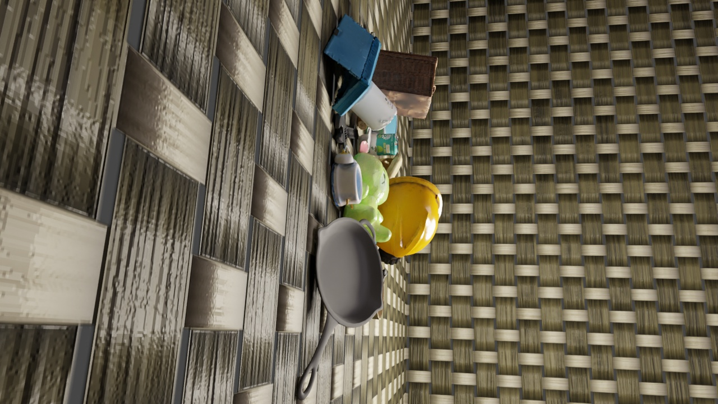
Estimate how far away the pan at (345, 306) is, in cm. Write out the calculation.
Edges: (332, 220), (307, 395)
True size across the line of sight ≈ 29.8 cm
Apparent size = sqrt((332 - 307)^2 + (395 - 220)^2) = 177 px
Focal length ≈ 510 px
Depth = focal length * true size / apparent size = 510 * 29.8 / 177 = 85.9 cm
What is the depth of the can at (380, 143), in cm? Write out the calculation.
Edges: (357, 141), (398, 146)
True size across the line of sight ≈ 10.3 cm
Apparent size = sqrt((398 - 357)^2 + (146 - 141)^2) = 41 px
Depth = focal length * true size / apparent size = 510 * 10.3 / 41 = 128.1 cm
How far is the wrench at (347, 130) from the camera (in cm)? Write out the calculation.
Edges: (344, 115), (344, 147)
True size across the line of sight ≈ 7.2 cm
Apparent size = 147 - 115 = 32 px
Depth = focal length * true size / apparent size = 510 * 7.2 / 32 = 114.8 cm
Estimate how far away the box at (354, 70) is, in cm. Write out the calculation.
Edges: (359, 24), (335, 111)
True size across the line of sight ≈ 18.4 cm
Apparent size = sqrt((359 - 335)^2 + (111 - 24)^2) = 90 px
Depth = focal length * true size / apparent size = 510 * 18.4 / 90 = 104.3 cm
